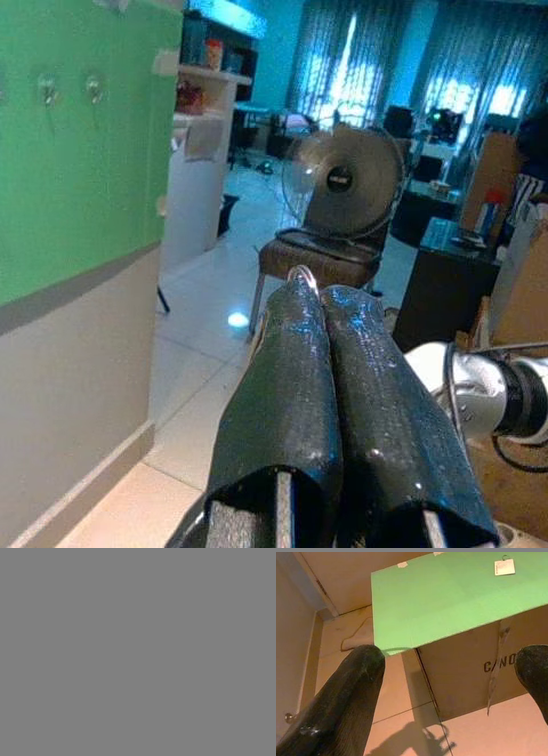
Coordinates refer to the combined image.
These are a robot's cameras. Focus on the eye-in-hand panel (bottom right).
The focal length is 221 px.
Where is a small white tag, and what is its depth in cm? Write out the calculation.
Pixel: (503, 566)
Edges: (494, 566), (514, 564)
Apparent size = √((514 - 494)² + (566 - 564)²) = 20 px
True size ≈ 5.2 cm
Depth = focal length × true size / apparent size = 221 × 5.2 / 20 = 57.5 cm
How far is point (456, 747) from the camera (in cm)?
79.6
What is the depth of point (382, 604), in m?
0.62
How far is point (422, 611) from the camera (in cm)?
54.9
